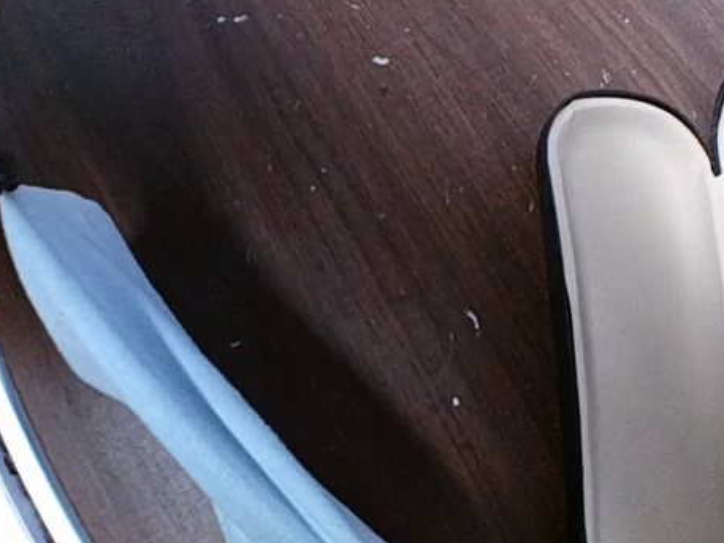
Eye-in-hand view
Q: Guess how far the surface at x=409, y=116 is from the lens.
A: Approx. 6.3 inches
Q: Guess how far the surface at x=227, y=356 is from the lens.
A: Approx. 5.8 inches
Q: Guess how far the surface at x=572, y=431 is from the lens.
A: Approx. 4.8 inches
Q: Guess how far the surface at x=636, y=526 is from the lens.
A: Approx. 5.2 inches
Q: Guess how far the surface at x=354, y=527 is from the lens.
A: Approx. 3.5 inches
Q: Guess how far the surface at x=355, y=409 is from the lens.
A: Approx. 5.7 inches
